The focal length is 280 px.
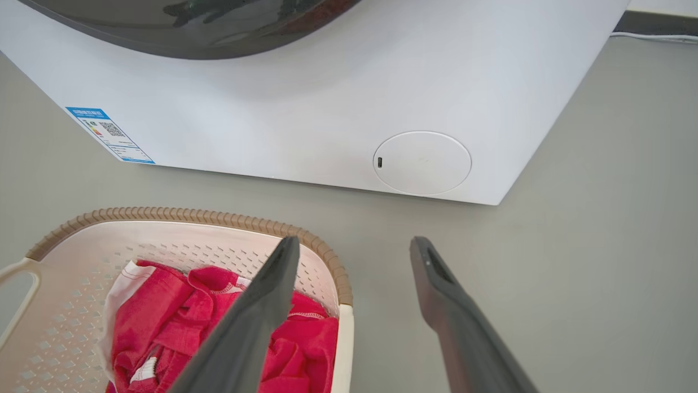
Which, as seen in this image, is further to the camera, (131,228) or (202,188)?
(202,188)

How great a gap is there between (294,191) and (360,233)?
4.81 inches

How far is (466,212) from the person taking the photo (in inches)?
13.61

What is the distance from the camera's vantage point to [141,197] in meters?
0.447

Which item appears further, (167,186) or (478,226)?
(167,186)

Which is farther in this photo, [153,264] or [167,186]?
[167,186]

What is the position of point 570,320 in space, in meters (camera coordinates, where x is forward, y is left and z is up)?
(0.258, -0.218, -0.122)

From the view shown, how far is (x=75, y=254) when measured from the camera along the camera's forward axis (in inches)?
9.27

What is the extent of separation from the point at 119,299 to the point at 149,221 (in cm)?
8.7

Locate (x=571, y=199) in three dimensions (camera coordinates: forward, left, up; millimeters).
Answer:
(333, -271, -3)

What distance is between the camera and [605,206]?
32.2 cm

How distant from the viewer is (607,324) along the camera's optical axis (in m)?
0.249

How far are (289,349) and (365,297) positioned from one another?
93 mm

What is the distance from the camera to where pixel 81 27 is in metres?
0.234

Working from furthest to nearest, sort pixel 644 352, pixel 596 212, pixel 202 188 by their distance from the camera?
pixel 202 188
pixel 596 212
pixel 644 352

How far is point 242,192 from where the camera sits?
0.420m

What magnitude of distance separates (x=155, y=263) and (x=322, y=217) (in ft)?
0.640

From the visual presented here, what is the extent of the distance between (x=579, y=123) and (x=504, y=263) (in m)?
0.257

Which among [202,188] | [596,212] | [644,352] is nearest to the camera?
[644,352]

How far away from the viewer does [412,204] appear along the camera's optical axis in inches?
14.36

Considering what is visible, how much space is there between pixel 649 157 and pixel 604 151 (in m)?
0.056

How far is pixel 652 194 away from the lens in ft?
1.053

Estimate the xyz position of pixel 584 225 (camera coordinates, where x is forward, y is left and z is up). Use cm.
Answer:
(31.2, -27.2, -3.2)
